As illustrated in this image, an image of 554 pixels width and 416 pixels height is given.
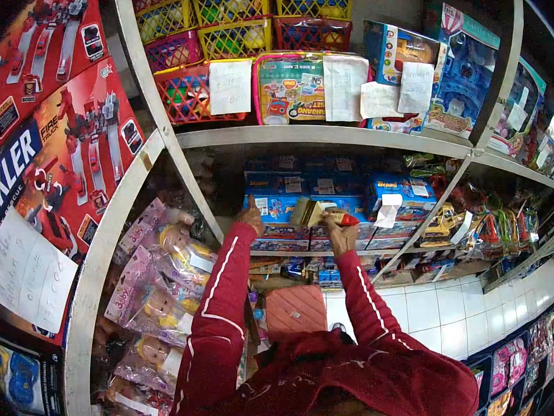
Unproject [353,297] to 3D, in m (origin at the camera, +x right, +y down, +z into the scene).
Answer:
(0.162, 0.190, 0.406)

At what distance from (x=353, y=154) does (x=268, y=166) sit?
1.112 ft

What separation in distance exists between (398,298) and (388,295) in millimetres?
106

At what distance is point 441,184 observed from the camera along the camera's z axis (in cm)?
73.9

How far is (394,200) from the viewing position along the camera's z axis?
1.687ft

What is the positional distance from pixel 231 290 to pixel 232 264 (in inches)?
2.08

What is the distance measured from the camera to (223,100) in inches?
12.00

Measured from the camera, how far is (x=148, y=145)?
0.269 metres

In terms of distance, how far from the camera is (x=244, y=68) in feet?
0.929

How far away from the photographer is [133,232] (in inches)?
21.83

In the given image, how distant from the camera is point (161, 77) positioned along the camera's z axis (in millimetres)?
305

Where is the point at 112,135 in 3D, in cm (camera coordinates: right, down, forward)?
(-20.1, -9.1, 19.4)

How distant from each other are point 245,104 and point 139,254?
49.1cm

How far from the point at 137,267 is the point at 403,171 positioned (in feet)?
3.246

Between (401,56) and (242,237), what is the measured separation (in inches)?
18.79

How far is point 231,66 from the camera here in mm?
286

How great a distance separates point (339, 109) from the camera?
0.345m

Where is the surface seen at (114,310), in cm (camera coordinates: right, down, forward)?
(-41.8, 25.6, 38.1)
